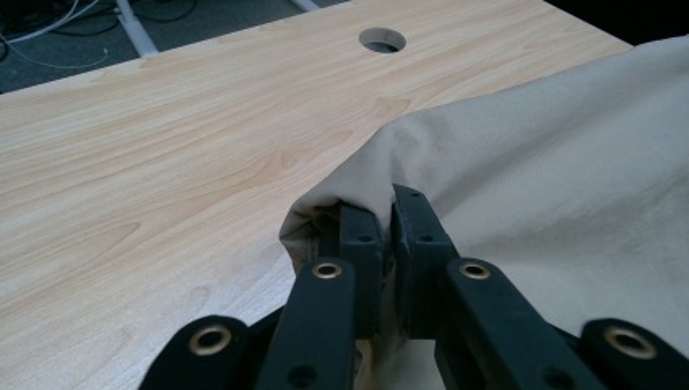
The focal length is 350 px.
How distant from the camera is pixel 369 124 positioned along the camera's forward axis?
0.291m

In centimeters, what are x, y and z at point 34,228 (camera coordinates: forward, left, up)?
(21.3, 18.8, -2.0)

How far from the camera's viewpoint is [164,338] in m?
0.181

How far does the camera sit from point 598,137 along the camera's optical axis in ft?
0.642

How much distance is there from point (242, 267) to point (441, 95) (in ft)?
0.753

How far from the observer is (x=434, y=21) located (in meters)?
0.402

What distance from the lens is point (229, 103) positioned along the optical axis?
293 millimetres

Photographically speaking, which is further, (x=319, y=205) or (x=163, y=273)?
(x=163, y=273)

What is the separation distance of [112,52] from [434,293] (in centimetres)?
173.5

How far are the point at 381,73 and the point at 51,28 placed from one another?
176.6 cm

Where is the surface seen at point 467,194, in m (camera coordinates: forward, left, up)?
(0.174, -0.060, 0.001)

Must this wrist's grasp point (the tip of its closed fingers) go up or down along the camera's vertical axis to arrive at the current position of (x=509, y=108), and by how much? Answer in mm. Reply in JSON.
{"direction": "up", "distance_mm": 53}

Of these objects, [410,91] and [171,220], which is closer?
[171,220]

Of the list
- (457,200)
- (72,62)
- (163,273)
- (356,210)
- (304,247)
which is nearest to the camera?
(356,210)

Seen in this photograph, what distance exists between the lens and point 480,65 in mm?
355

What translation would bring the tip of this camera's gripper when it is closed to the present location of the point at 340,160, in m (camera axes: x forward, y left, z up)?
(0.151, 0.013, 0.034)

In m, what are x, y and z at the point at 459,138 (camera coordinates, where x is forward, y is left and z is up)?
(0.170, -0.055, 0.027)

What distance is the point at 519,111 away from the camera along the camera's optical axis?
0.182 meters

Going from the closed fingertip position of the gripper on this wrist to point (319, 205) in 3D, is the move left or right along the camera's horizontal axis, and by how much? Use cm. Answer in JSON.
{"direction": "left", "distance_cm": 1.8}

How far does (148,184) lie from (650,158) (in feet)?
1.004

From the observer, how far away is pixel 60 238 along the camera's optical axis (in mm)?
210

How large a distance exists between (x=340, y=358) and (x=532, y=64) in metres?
0.400

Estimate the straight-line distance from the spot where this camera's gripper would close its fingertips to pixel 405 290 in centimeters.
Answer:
3.4

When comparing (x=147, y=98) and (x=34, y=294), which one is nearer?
(x=34, y=294)

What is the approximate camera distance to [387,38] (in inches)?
14.77

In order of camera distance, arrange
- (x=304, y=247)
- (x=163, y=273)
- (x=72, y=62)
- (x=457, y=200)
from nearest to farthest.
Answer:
(x=304, y=247)
(x=457, y=200)
(x=163, y=273)
(x=72, y=62)

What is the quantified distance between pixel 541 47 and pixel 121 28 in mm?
1720
